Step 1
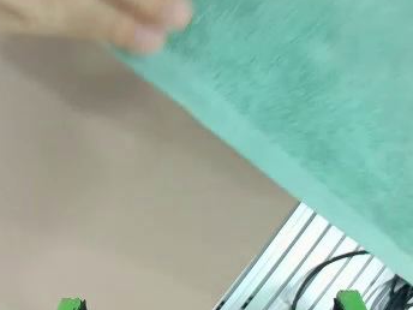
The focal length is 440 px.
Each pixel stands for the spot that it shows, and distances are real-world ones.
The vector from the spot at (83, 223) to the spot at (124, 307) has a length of 10.1 cm.
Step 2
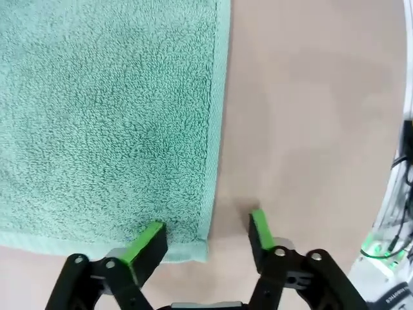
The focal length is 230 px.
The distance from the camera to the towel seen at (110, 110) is 11.7 cm.
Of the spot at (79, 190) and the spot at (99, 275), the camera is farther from the spot at (79, 190).
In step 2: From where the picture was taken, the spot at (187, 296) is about 17.0 cm away.
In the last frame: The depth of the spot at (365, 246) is 36.5 cm.
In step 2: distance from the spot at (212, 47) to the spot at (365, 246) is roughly 46.2 cm
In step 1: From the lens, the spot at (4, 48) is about 41.7 cm away.
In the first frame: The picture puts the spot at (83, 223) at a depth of 43.7 cm.
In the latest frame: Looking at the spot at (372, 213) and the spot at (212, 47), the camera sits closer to the spot at (212, 47).
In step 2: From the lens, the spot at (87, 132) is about 11.9 cm away.
